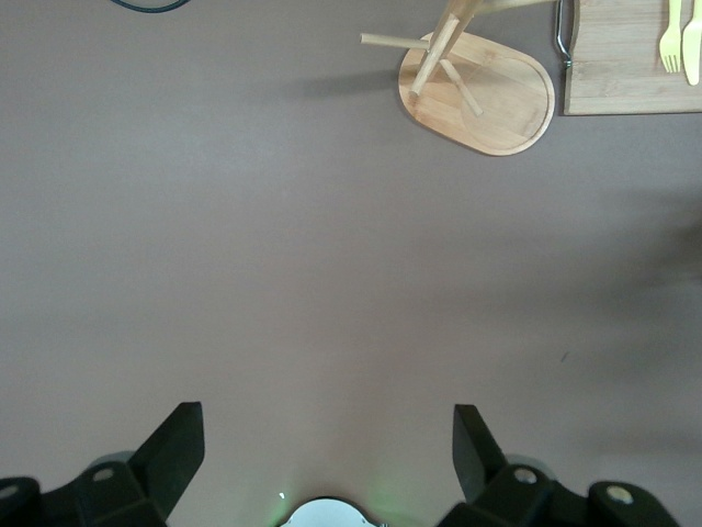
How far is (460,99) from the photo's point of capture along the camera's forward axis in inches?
22.88

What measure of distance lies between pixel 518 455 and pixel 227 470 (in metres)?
0.48

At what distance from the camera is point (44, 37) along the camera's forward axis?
587 mm

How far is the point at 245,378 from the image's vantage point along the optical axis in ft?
2.23

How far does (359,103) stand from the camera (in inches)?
23.38

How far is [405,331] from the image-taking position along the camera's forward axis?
2.157ft

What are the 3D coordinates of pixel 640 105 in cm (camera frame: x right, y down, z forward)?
(38.6, -21.9, 57.0)

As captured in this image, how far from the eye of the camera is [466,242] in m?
0.63

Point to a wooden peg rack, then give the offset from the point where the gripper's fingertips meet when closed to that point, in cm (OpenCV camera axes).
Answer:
(507, 101), offset (22.0, -29.1, 41.5)

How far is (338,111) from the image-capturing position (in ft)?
1.96

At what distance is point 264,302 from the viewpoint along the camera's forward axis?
2.145 ft

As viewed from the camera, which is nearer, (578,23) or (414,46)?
(414,46)

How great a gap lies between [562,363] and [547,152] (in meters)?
0.32

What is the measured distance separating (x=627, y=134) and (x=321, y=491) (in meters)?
0.73

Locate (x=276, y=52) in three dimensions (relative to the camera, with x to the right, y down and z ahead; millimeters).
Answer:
(-107, -298, 583)

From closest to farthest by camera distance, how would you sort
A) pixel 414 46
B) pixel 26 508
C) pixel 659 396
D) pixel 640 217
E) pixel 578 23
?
1. pixel 26 508
2. pixel 414 46
3. pixel 578 23
4. pixel 640 217
5. pixel 659 396

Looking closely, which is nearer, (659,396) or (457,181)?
(457,181)

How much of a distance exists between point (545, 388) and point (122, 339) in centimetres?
67.7
